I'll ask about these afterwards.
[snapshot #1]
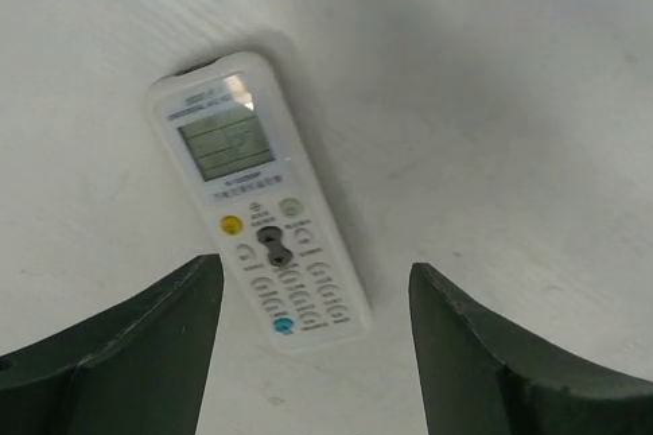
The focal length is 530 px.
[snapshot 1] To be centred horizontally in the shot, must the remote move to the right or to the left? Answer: right
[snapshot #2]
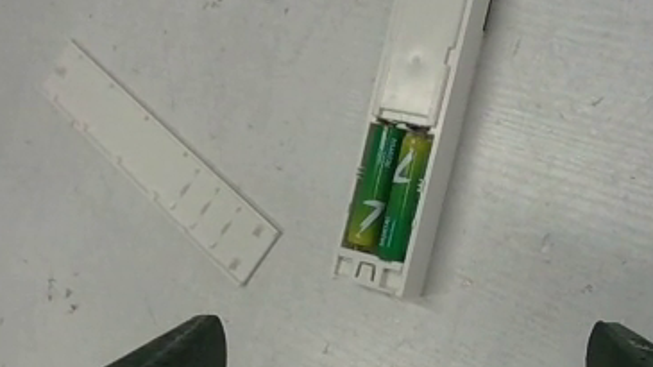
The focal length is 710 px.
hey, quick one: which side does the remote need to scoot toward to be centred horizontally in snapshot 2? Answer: left
